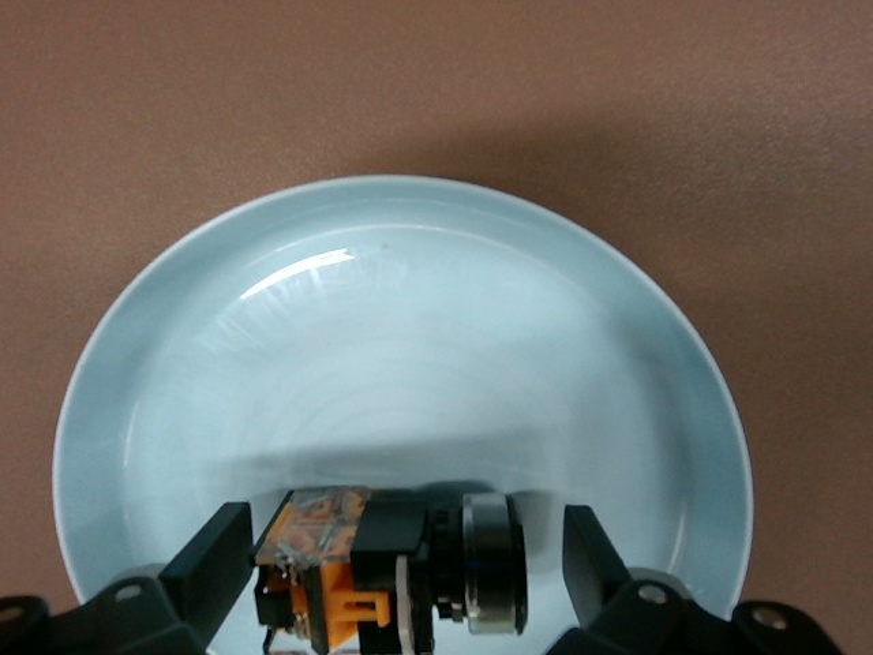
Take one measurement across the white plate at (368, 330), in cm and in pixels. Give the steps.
Physical size ≈ 17.1 cm
Opposite edges: (80, 360), (748, 465)
Size in the image = √((748 - 80)² + (465 - 360)²) = 676 px
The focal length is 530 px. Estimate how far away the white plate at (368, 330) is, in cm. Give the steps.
Depth = focal length · physical size / size in the image = 530 · 17.1 / 676 = 13.4 cm
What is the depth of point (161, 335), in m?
0.141
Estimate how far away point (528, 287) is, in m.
0.136
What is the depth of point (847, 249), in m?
0.138
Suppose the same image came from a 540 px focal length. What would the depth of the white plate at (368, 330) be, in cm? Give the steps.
Depth = focal length · physical size / size in the image = 540 · 17.1 / 676 = 13.7 cm
